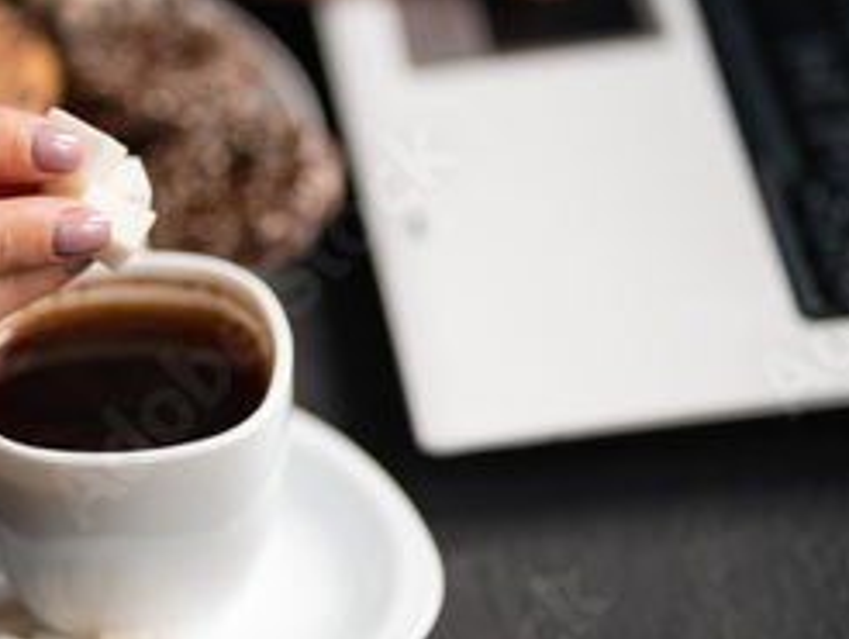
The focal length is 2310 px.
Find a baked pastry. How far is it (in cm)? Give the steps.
Location: (246, 188)
Opposite edges: (157, 198), (343, 177)
Span in the image = √((343 - 157)² + (198 - 177)²) = 187 px
Actual span ≈ 4.9 cm
Depth = focal length × actual span / span in the image = 2310 × 4.9 / 187 = 60.5 cm
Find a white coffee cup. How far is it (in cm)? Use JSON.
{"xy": [108, 499], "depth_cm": 47.8}
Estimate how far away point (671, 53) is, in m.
0.642
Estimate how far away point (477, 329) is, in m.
0.583
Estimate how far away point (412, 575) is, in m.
0.535
